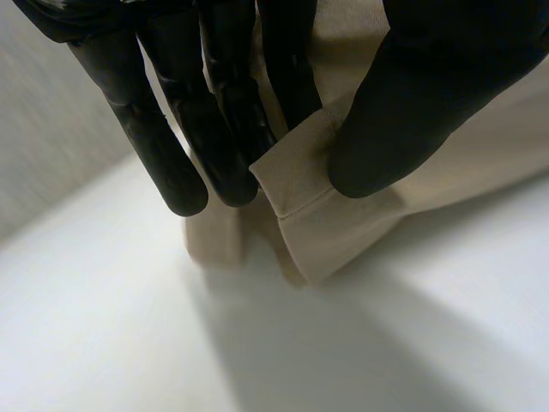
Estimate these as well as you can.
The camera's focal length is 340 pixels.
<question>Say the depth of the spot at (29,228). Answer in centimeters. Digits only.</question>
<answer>57.8</answer>
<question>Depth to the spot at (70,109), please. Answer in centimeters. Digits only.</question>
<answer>57.4</answer>
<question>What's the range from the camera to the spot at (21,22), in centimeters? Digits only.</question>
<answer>51.1</answer>
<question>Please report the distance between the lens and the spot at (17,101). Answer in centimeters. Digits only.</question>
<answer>53.8</answer>
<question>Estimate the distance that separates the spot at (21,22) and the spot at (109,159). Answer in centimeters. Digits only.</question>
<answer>23.7</answer>
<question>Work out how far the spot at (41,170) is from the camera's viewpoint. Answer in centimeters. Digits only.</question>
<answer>58.1</answer>
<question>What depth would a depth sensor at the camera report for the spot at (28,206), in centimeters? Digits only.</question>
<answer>58.8</answer>
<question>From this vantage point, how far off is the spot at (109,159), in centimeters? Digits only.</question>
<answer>62.5</answer>
